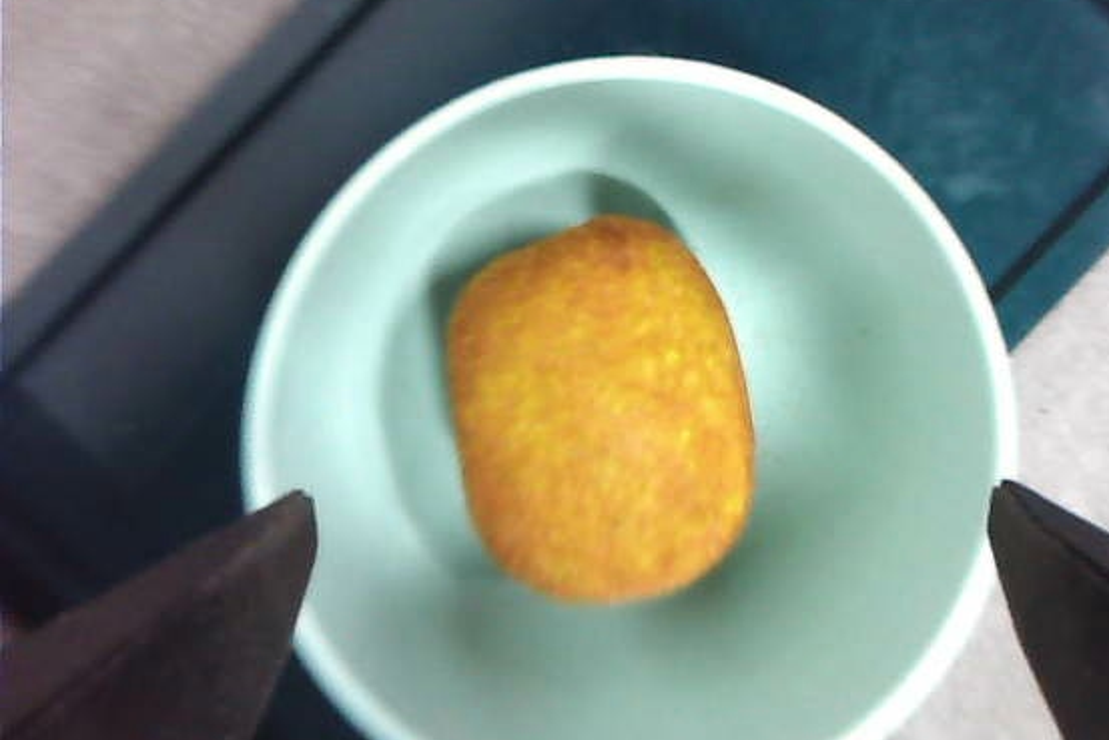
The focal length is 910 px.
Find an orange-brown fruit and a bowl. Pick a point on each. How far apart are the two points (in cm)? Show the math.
Orange-brown fruit: at (598, 396), depth ≈ 16.1 cm
Bowl: at (805, 650), depth ≈ 16.9 cm
Offset in the image plane ≈ 6.1 cm
Depth offset = 16.9 − 16.1 = 0.8 cm
Distance = √(offset in the image plane² + depth offset²) = √(6.1² + 0.8²) = 6.2 cm
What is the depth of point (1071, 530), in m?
0.105
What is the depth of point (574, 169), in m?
0.182
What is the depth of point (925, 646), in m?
0.153
